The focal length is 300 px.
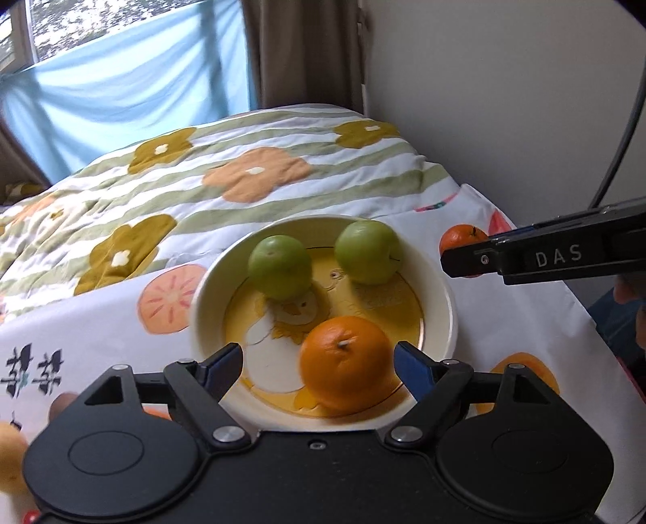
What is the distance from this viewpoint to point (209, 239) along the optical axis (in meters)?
0.593

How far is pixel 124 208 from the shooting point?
72.5 cm

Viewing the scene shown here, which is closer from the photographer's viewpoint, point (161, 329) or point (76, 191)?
point (161, 329)

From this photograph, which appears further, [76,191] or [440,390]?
[76,191]

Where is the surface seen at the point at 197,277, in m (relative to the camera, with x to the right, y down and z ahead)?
(-0.122, -0.002, 0.287)

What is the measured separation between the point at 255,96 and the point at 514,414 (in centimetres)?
153.8

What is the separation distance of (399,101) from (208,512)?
129.0 cm

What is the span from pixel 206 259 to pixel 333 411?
8.29 inches

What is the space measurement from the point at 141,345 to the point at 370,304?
21.0 cm

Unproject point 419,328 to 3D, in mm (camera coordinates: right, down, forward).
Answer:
(81, 39, 231)

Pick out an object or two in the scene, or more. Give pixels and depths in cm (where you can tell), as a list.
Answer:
- large orange [346, 366]: 16.5 cm
- cream bowl [446, 289]: 22.3 cm
- yellow fruit [10, 456]
- wall [504, 101]: 58.9 cm
- white fruit-print cloth [101, 323]: 25.2 cm

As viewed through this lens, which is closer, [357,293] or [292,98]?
[357,293]

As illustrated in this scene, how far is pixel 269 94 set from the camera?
118.0 cm

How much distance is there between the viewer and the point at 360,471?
5.1cm

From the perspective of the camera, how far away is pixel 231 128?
3.178ft

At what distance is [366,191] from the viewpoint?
682mm

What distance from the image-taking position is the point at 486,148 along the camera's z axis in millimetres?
734

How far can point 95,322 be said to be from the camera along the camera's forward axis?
0.252 m
